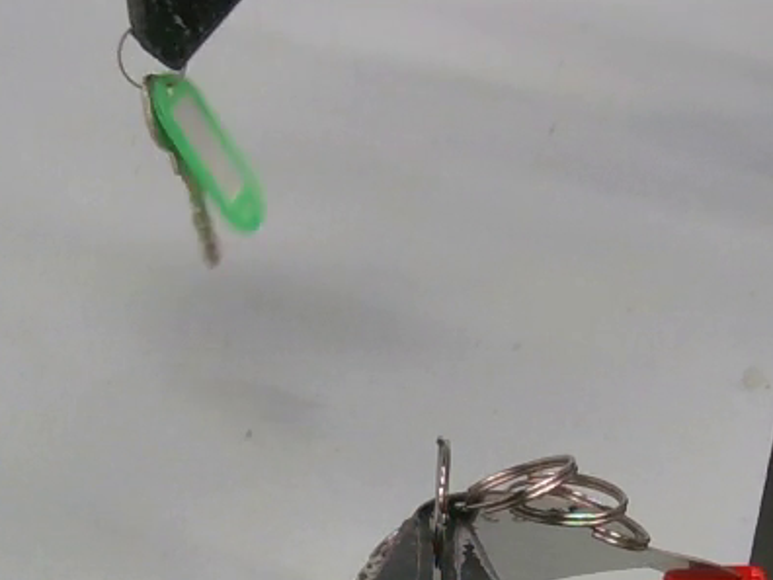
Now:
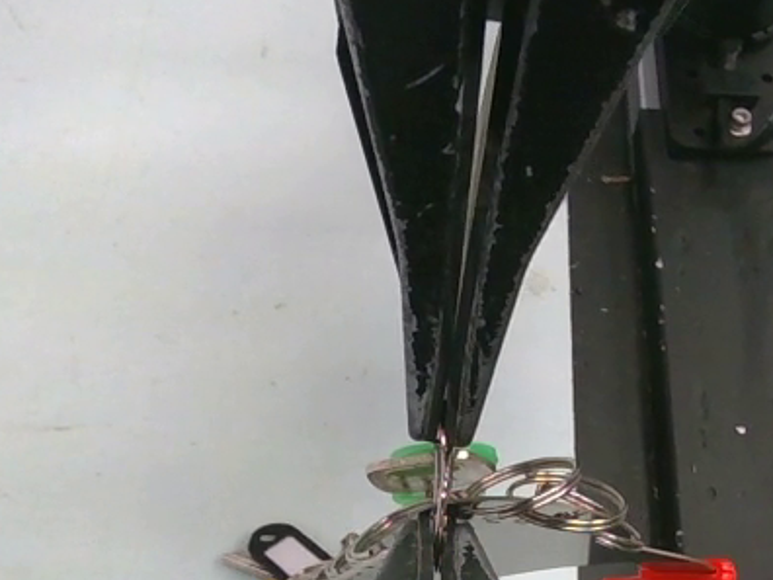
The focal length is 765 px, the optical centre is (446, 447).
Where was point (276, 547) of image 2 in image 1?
hidden
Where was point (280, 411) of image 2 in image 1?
[495, 435]
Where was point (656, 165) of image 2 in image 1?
out of view
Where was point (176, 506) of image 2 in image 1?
[391, 493]
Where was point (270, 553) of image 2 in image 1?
hidden
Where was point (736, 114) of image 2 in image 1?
out of view
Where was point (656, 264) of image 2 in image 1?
out of view
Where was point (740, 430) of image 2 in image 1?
out of view
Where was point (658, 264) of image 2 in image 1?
out of view
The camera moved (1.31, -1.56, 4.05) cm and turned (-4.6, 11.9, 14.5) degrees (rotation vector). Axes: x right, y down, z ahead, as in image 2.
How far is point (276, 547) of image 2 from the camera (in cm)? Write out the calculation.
In image 1: hidden, so can't triangulate
Depth ≈ 30.9 cm
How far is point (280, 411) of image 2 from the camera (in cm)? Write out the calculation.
In image 1: (495, 435)
Lens distortion: small
Without the rotation = (495, 435) rotated by (4.6, -11.9, -14.5) degrees = (324, 382)
Shift in x = 324 − 280 = 44 px
Pixels from centre = 324 − 446 = -122 px
Depth = (focal length × move right − pixels from centre × move ahead) ÷ shift = (765 × 1.31 − (-122) × 4.05) ÷ 44 = (1002.15 − (-494.1)) ÷ 44 = 1496.25 ÷ 44 = 34.0 cm
